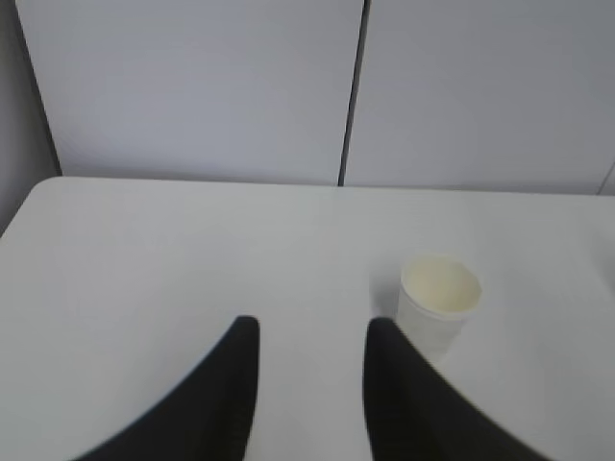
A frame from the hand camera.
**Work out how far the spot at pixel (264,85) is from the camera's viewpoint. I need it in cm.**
Around 57.3 cm.

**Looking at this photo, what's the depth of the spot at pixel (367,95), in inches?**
Maybe 22.9 in.

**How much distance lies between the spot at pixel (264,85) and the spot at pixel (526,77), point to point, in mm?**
My estimate is 317 mm.

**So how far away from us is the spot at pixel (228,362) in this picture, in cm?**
I'd say 9.4 cm.

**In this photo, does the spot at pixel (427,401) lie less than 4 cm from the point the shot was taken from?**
No.

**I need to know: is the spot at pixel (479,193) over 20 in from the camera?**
Yes.

